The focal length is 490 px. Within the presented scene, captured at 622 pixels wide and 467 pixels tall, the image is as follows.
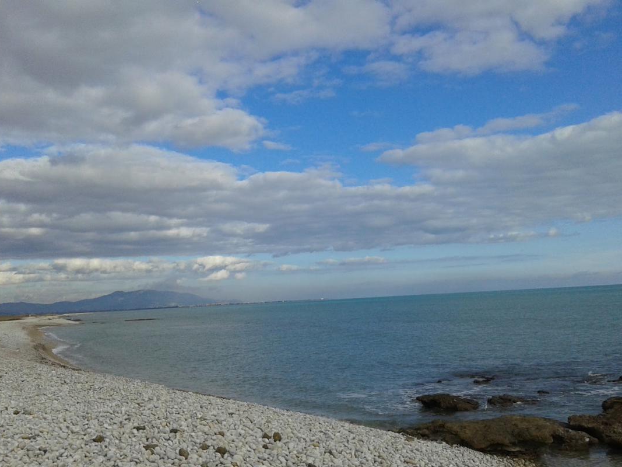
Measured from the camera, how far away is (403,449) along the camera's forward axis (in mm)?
16018

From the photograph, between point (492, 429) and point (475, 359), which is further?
point (475, 359)

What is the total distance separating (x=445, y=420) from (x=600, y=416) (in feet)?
21.5

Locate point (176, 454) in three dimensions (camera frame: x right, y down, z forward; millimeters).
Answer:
(-3430, 5625, 12412)

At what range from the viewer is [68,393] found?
836 inches

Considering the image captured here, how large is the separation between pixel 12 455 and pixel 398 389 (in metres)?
24.6

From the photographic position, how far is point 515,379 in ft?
110

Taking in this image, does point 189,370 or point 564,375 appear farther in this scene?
point 189,370

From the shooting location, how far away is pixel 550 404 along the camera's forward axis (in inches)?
1015

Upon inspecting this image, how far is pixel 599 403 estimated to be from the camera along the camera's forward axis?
2522 centimetres

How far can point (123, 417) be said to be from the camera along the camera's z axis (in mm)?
15874

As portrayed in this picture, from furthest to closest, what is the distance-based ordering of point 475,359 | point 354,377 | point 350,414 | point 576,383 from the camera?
point 475,359 > point 354,377 > point 576,383 > point 350,414

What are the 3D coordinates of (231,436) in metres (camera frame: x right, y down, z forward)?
(-2.34, 5.99, 14.35)

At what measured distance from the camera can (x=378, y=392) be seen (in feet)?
103

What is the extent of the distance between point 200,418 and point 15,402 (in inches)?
295

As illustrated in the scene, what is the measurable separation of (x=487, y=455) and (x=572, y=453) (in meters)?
3.45

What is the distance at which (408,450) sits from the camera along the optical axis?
16063 mm

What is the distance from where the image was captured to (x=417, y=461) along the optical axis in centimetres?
1489

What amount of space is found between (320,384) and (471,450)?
1772cm

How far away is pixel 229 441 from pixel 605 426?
50.8ft

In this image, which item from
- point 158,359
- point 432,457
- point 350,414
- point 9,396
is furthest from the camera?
point 158,359

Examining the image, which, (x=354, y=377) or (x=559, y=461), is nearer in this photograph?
(x=559, y=461)

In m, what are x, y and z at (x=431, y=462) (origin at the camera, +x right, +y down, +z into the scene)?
(3.79, 7.17, 15.22)
